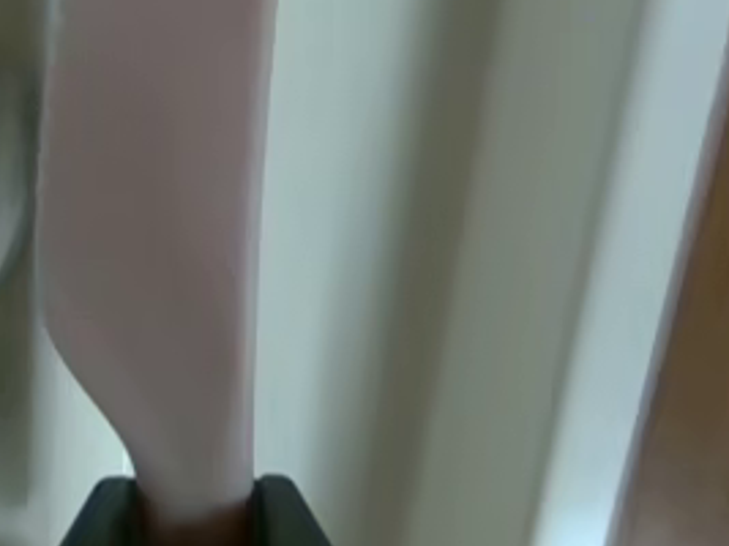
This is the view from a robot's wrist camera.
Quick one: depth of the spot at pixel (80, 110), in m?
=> 0.083 m
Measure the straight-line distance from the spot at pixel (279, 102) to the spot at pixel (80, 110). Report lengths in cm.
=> 11.4 cm
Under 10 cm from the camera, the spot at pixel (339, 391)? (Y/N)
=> N
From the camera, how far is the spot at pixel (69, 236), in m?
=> 0.085 m
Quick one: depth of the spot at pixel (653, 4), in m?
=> 0.204 m
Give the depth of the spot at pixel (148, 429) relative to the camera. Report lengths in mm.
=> 90 mm
